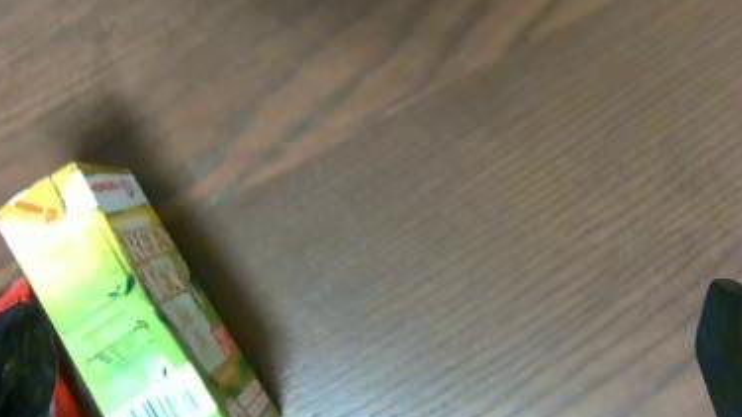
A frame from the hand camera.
Question: Where do I need to move, side to side and up and down, to be pointing at the carton at 188,412, in inches? Number only. Positive means right and down.
Answer: [-2.4, 4.7]

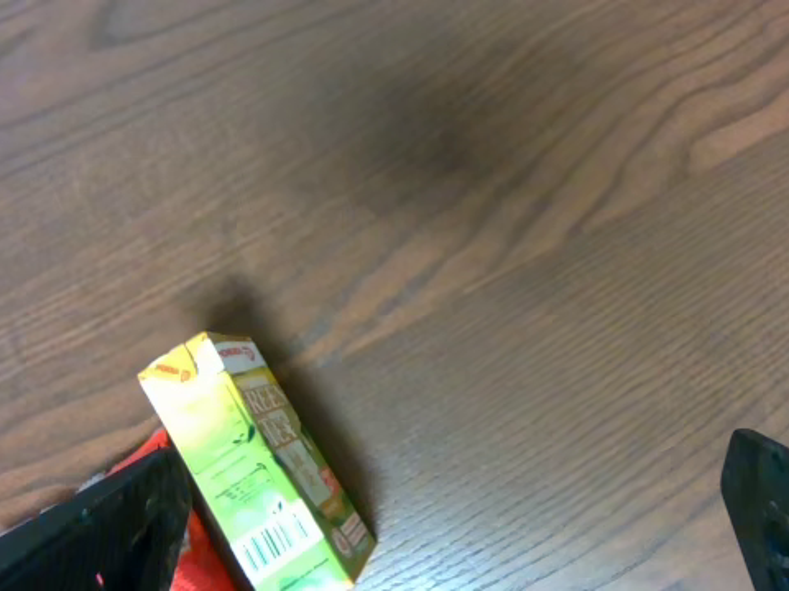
Question: Where do I need to move, side to side and up and down, to be pointing at the carton at 299,539, in inches? Number only. Count right and down as positive.
Answer: [-2.4, 4.7]

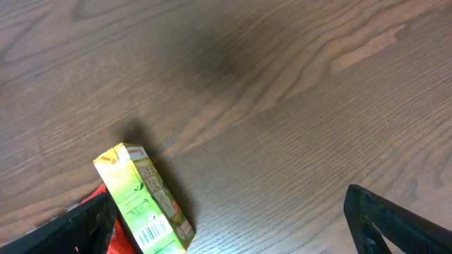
Question: Where do I need to move, side to side and up and down, to be pointing at the carton at 162,231, in inches? Number only. Count right and down as positive.
Answer: [-2.4, 4.7]

